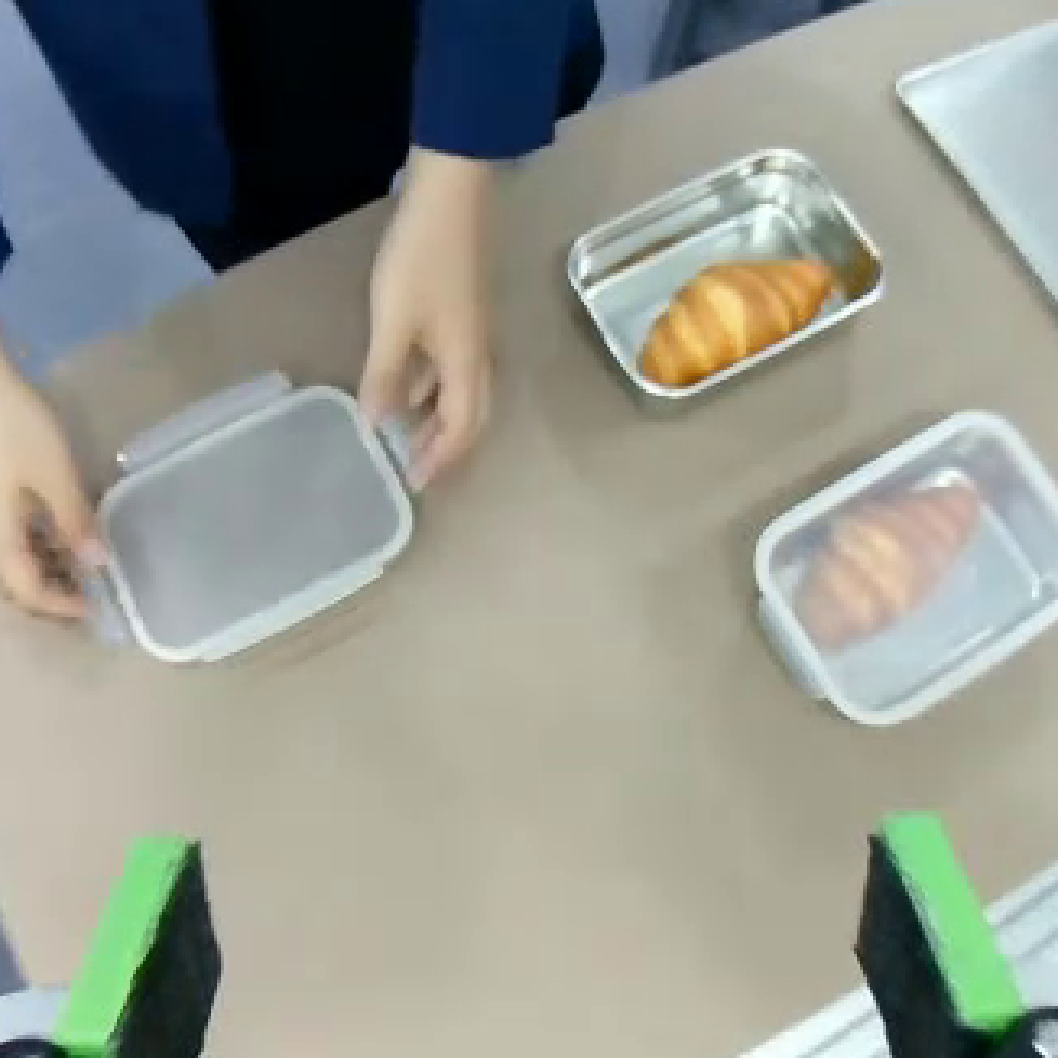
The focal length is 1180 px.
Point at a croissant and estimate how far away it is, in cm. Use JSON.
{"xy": [728, 309], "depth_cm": 70.5}
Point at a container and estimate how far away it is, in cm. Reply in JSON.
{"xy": [1027, 569], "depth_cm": 69.7}
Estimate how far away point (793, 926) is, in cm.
64.3
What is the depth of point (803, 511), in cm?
65.6
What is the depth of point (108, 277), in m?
1.790
